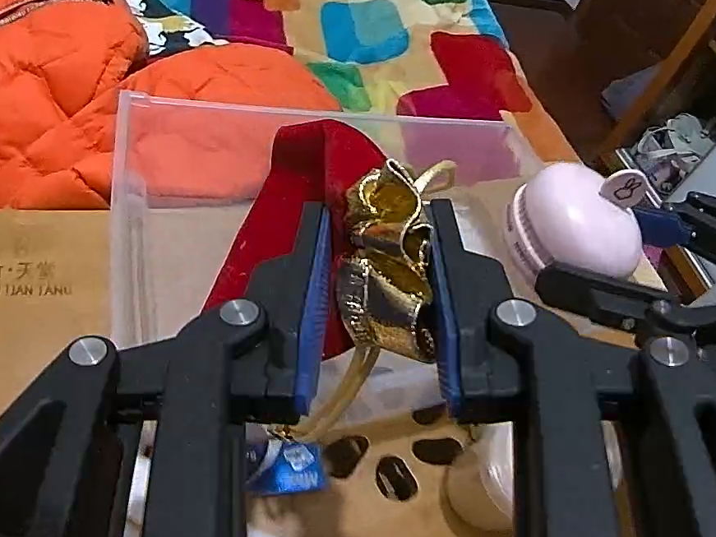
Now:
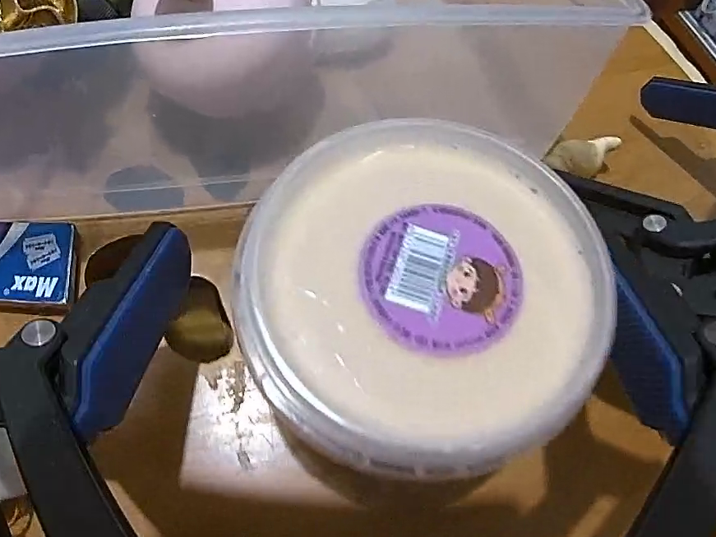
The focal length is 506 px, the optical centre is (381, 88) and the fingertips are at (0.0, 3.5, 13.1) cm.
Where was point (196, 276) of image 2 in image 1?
[387, 455]
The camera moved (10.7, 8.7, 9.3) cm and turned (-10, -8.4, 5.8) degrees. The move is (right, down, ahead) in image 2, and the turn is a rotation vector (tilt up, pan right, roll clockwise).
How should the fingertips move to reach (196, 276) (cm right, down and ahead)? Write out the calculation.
Match in image 1: (387, 455)
Lens distortion: too large to triangulate
Depth by eye ≈ 13.3 cm
Right of the camera ≈ -5.4 cm
Down from the camera ≈ 5.5 cm
Offset = (right, down, depth) - fingertips = (-5.4, 5.5, 13.3) - (0.0, 3.5, 13.1) = (-5.4, 2.0, 0.2) cm
Between the fingers? no
